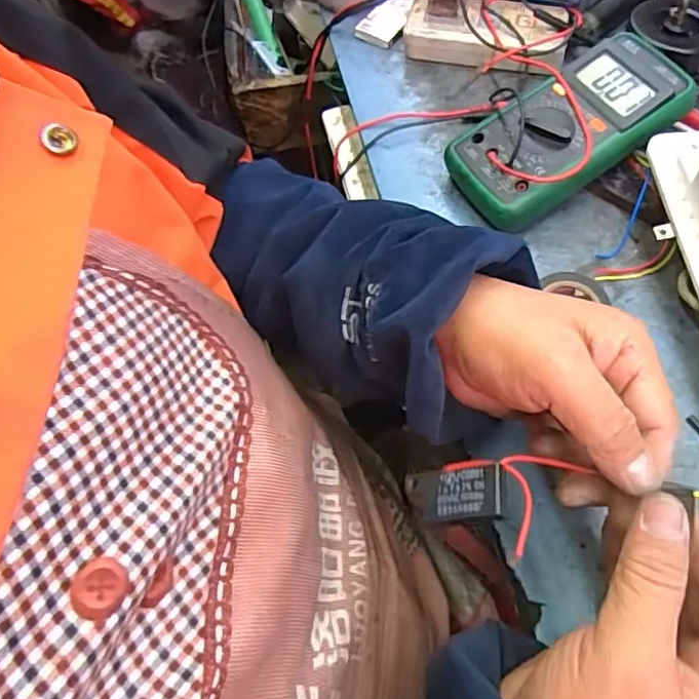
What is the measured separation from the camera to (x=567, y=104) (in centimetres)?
42.1

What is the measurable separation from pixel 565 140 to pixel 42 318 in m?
0.351

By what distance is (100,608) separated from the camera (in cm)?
21.8

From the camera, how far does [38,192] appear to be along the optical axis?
8.33 inches

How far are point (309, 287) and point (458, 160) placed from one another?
0.185 meters

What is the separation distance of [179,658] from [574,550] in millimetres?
197

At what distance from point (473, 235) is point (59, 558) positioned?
19.5 centimetres

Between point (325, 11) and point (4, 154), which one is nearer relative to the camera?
point (4, 154)

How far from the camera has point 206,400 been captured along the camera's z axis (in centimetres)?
27.7

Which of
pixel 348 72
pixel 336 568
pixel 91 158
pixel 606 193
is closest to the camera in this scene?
pixel 91 158

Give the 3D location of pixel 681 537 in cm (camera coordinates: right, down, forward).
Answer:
(12.9, 7.2, 22.9)

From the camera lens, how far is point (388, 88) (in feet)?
1.745

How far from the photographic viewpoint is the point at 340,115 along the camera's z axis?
1.836 feet

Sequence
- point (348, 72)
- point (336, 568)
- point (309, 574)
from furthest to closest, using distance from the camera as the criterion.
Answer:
point (348, 72) → point (336, 568) → point (309, 574)

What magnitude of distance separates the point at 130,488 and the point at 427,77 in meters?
0.445

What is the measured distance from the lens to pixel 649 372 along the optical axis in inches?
10.02

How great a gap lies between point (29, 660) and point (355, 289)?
0.178 metres

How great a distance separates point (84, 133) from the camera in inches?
8.86

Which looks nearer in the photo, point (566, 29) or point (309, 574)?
point (309, 574)

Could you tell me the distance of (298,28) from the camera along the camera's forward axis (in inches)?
27.39

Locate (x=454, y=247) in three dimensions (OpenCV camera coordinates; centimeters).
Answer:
(5.1, -5.0, 28.4)

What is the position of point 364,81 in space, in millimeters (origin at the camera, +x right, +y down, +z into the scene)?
(15, -249, 540)

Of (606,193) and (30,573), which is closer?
(30,573)
